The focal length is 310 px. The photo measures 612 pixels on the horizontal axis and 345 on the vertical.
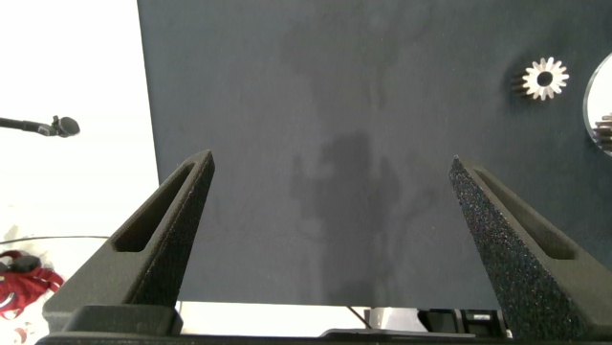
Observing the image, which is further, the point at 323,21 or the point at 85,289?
the point at 323,21

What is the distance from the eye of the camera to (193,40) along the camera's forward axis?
0.387 m

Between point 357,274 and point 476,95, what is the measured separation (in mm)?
259

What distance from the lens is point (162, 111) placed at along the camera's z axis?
408 millimetres

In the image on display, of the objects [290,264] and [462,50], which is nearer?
[462,50]

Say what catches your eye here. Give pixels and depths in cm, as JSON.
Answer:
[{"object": "loose gear", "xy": [546, 78], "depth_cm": 32.1}]

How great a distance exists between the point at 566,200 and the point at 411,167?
178 mm

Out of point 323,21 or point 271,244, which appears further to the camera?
point 271,244

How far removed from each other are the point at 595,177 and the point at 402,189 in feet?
0.690

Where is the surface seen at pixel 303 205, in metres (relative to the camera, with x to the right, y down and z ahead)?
(-0.003, 0.043, 0.400)

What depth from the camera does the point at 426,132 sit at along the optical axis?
1.196 feet

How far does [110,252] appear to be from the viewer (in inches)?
2.95

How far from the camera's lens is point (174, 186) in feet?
0.330

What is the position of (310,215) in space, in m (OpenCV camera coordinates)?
(0.006, 0.055, 0.400)

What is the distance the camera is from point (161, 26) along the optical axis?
391mm

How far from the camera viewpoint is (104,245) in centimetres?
7.7

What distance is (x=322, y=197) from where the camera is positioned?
39.5 centimetres

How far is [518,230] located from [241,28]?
1.231 ft
